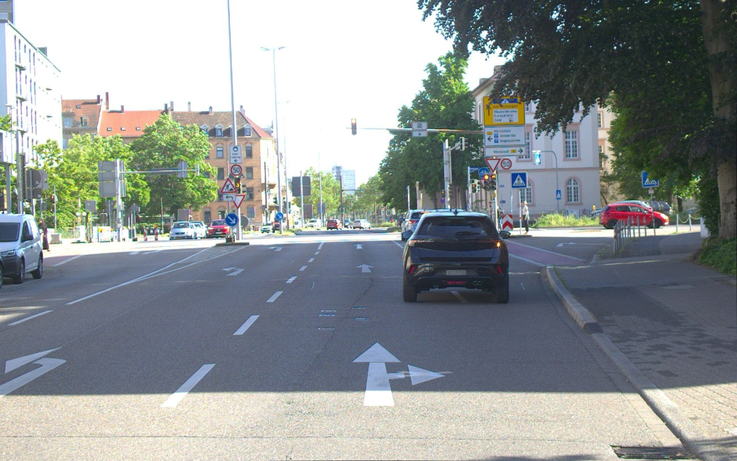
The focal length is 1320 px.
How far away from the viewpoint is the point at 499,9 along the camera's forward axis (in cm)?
2807

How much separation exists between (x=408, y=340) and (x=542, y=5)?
14.3 meters

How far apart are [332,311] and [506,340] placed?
4.64m

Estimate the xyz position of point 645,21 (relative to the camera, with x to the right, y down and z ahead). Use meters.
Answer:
(6.62, -4.80, 31.12)

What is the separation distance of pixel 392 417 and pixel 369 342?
17.9ft

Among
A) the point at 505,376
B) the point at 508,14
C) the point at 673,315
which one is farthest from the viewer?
the point at 508,14

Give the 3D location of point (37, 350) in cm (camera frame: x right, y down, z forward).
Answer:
(-377, 142, 1505)

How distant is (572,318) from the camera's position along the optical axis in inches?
739

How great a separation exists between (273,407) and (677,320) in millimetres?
8072

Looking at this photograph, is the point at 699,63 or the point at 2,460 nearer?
the point at 2,460

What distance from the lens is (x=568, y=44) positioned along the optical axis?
29947mm

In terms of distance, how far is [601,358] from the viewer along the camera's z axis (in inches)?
546

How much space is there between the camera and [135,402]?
10884mm

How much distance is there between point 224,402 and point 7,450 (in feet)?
8.11

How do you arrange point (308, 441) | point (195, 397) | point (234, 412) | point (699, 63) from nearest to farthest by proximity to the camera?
point (308, 441) < point (234, 412) < point (195, 397) < point (699, 63)

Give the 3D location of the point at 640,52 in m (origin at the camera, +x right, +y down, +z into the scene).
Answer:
(6.52, -4.08, 31.19)

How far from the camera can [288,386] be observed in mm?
11650

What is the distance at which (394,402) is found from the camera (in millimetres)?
10652

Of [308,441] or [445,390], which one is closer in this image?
[308,441]

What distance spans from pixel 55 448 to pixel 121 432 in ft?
2.09

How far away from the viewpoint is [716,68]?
3175 centimetres

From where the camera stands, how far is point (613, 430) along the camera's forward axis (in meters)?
9.49

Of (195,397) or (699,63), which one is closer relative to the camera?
(195,397)
